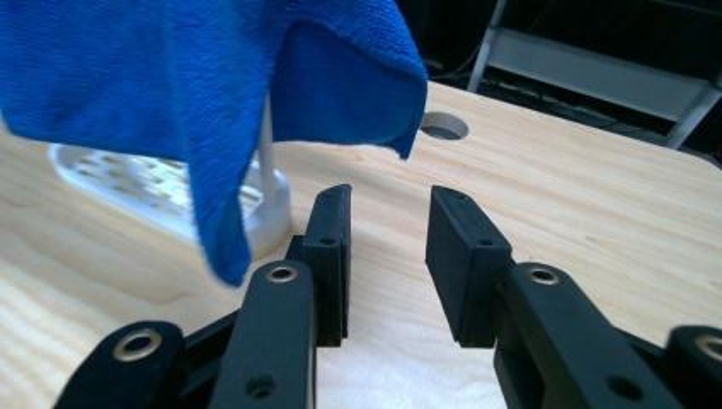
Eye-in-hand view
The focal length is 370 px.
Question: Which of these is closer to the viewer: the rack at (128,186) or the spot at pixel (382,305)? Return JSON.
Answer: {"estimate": "spot at pixel (382,305)"}

